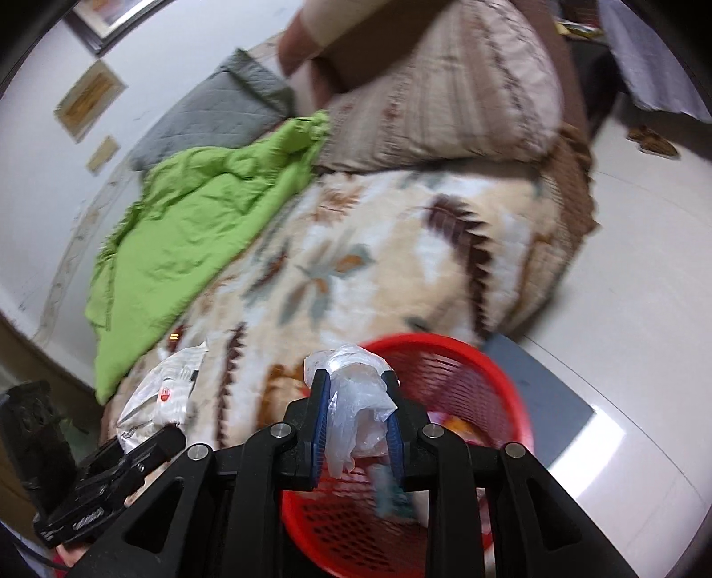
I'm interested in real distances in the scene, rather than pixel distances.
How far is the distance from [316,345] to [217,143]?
90.6 cm

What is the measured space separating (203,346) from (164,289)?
39.6 centimetres

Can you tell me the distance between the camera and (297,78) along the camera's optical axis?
709mm

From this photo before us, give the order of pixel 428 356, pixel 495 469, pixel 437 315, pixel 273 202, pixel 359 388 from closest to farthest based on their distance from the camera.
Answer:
pixel 495 469 < pixel 359 388 < pixel 428 356 < pixel 437 315 < pixel 273 202

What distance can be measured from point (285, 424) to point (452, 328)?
0.798ft

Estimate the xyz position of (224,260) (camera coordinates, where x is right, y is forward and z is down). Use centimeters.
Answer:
(-34.3, 67.8, -12.6)

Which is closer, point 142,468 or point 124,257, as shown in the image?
point 142,468

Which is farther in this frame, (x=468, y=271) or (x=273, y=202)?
(x=273, y=202)

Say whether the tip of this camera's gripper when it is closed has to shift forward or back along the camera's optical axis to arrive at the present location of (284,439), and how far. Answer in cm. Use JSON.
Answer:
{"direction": "back", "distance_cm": 5.5}

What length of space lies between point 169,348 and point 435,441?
29.06 inches

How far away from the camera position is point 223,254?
2.221ft

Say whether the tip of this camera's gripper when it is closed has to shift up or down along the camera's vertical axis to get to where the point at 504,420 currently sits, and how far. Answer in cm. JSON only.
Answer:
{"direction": "down", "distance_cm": 4.3}

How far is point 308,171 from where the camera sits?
67.4 centimetres

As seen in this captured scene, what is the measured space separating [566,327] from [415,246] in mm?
483

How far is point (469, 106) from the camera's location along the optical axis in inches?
9.84

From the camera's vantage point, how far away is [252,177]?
0.691 m

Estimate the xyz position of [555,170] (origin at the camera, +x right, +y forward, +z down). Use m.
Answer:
(0.285, 0.265, -0.191)

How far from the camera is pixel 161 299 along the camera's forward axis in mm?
701

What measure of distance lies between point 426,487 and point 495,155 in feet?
1.182

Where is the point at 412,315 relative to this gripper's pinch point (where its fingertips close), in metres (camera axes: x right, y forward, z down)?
(0.060, 0.142, -0.027)

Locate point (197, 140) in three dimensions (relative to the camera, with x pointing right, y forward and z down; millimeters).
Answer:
(-558, 735, -604)

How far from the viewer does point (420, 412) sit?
90mm

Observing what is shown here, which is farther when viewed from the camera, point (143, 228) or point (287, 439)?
point (143, 228)

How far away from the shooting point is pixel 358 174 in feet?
1.758

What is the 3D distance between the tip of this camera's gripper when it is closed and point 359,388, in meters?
0.022

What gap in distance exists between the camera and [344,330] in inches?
11.63

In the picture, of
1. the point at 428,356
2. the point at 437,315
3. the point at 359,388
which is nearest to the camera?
the point at 359,388
